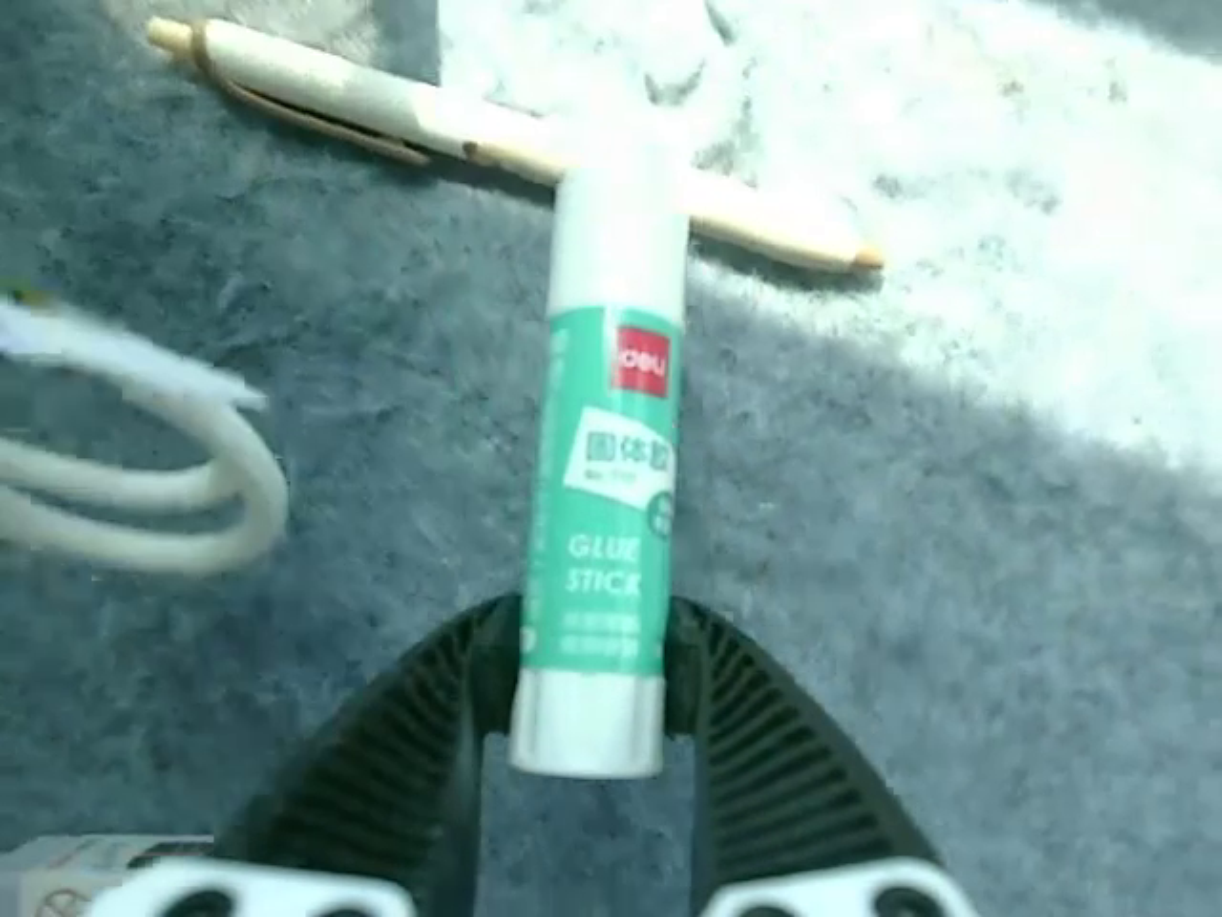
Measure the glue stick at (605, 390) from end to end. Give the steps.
Physical span ≈ 8.6 cm
Endpoints: (585, 777), (617, 168)
Span in the image = √((617 - 585)² + (777 - 168)²) = 610 px
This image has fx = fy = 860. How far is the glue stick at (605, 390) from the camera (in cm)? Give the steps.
Depth = focal length · physical span / span in the image = 860 · 8.6 / 610 = 12.1 cm
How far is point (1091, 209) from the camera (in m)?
0.163
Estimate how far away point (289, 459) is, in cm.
16.0
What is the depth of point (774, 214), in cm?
15.8
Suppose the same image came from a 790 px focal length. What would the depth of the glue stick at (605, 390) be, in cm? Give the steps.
Depth = focal length · physical span / span in the image = 790 · 8.6 / 610 = 11.1 cm
